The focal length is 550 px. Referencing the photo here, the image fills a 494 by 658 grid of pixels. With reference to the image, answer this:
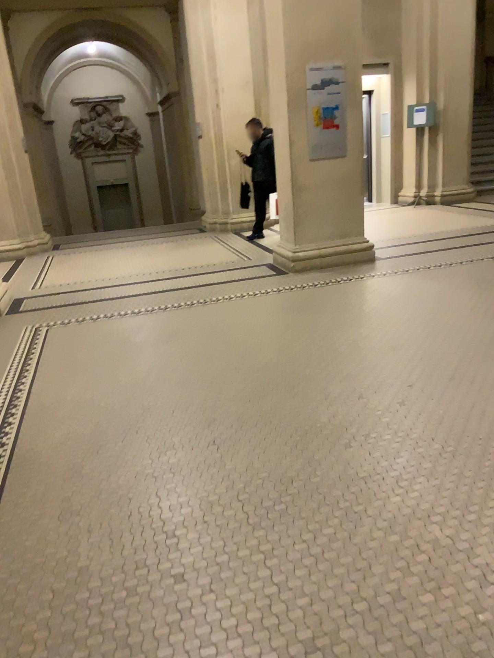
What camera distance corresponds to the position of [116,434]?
2836mm

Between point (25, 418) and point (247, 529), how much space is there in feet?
5.45

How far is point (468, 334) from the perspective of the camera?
3.68 metres

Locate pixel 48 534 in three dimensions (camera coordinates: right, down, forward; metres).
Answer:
(-0.76, 0.83, 2.11)

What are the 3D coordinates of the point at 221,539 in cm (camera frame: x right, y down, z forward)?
(-9, 80, 200)

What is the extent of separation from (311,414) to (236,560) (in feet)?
3.64

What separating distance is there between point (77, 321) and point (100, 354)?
113cm

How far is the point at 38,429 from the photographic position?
297 centimetres

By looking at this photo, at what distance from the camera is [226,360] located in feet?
12.1

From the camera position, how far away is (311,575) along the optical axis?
5.88 ft

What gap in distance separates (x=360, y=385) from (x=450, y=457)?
827 millimetres

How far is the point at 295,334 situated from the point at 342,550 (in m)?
2.28

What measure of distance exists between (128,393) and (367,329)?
5.88 feet

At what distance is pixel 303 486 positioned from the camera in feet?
7.44

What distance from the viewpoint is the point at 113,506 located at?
2248mm

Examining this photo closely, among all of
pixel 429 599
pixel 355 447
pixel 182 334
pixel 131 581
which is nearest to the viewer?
pixel 429 599

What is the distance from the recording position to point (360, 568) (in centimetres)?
181

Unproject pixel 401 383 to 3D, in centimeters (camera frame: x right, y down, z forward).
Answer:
(89, 35, 312)

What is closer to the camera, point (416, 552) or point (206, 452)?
point (416, 552)

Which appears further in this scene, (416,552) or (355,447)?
(355,447)

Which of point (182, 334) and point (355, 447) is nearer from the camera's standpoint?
point (355, 447)

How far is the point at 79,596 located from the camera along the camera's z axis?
5.87ft

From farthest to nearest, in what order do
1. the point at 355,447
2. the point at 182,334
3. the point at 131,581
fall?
the point at 182,334, the point at 355,447, the point at 131,581
